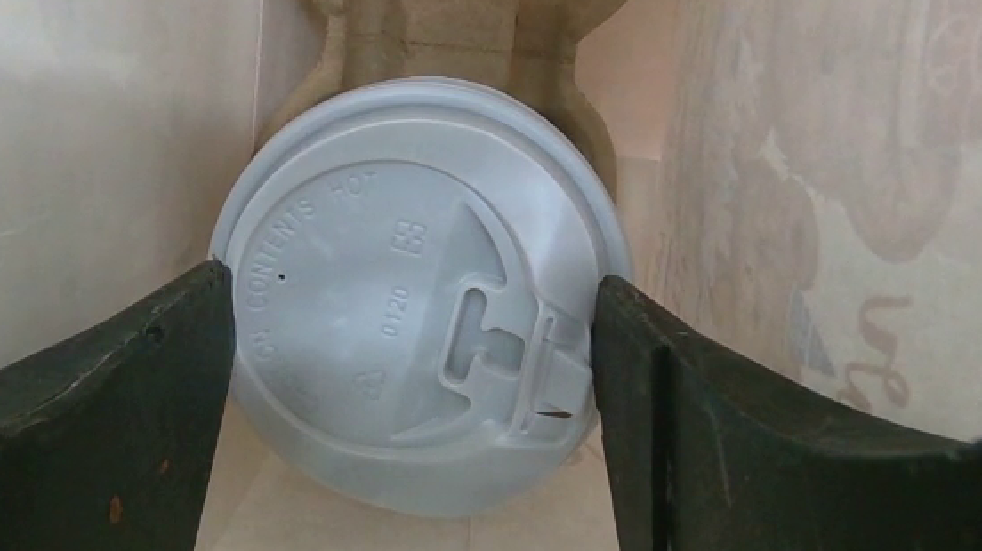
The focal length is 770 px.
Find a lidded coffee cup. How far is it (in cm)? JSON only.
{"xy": [408, 215], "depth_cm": 13.9}
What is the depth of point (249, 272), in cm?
14.1
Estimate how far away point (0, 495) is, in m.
0.071
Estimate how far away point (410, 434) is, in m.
0.145
